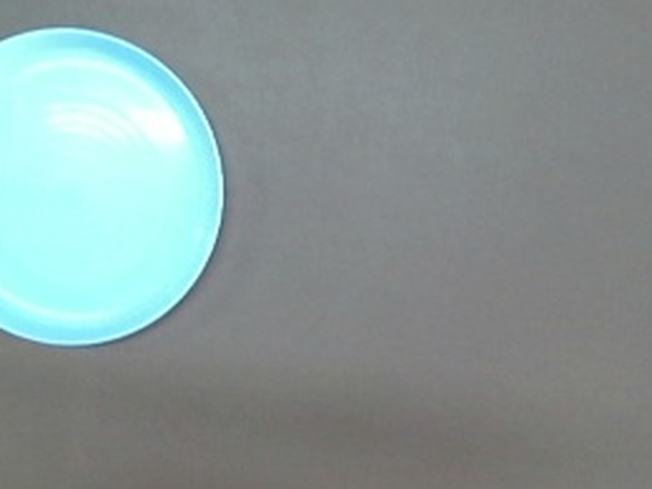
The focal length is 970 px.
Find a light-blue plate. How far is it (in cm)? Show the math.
Location: (66, 159)
Edge pixels: (67, 28), (67, 344)
Span in pixels = 344 - 28 = 316 px
Physical span ≈ 18.7 cm
Depth = focal length · physical span / span in pixels = 970 · 18.7 / 316 = 57.4 cm
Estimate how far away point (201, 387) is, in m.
0.611
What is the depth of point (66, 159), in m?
0.585
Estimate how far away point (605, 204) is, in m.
0.587
